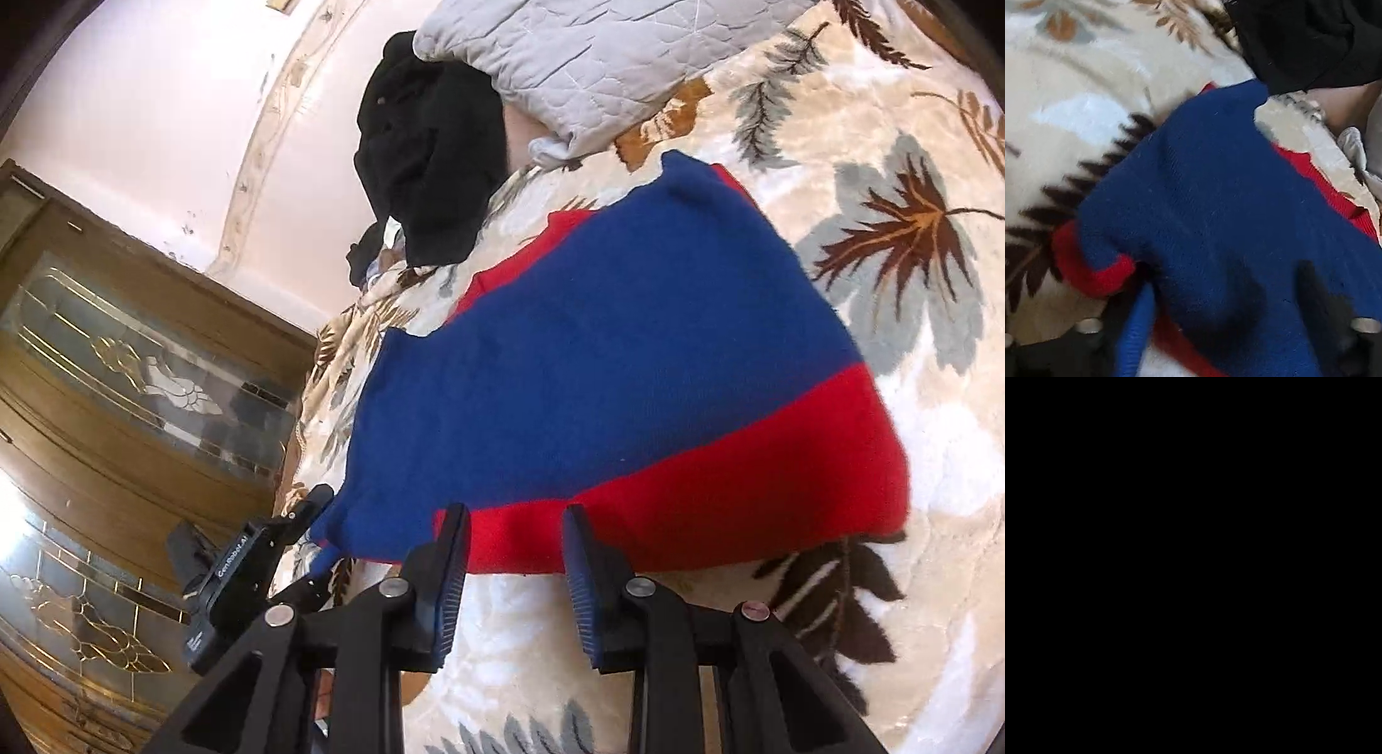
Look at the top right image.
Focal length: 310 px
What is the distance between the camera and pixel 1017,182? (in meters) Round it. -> Somewhere near 0.14 meters.
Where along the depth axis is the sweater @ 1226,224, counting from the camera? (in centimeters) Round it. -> 16 centimeters or so.
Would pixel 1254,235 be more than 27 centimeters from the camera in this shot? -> no
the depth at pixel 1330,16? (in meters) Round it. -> Approximately 0.45 meters.
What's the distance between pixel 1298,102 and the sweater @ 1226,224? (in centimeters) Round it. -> Best guess: 39 centimeters.
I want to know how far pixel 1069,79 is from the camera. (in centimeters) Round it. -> It's roughly 19 centimeters from the lens.
